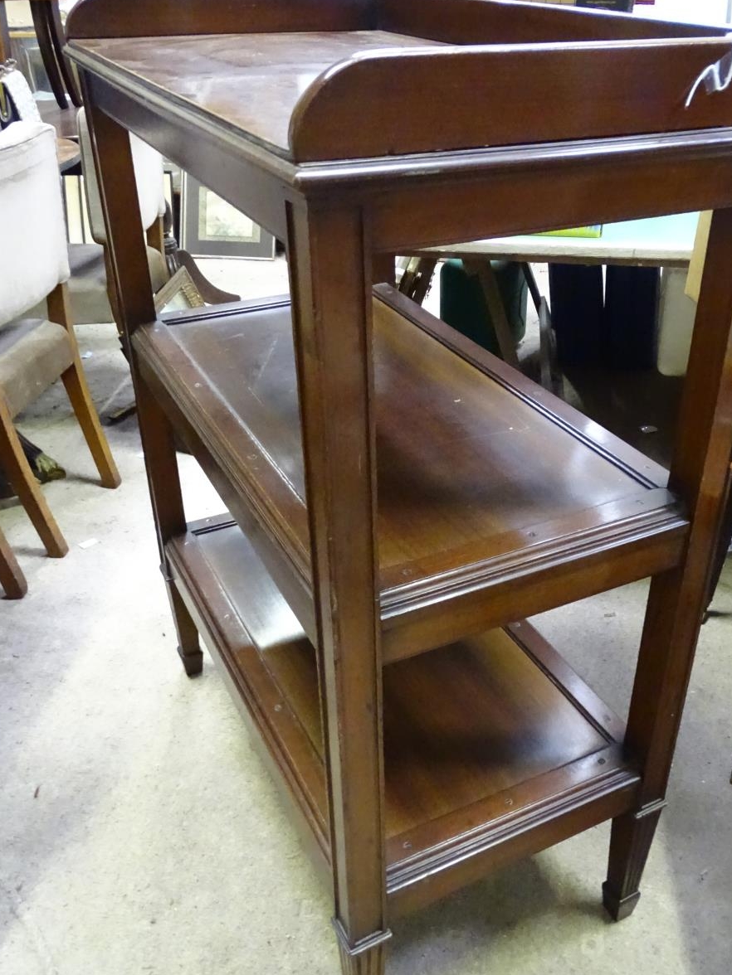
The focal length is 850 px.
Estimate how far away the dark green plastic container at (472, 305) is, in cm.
226.8
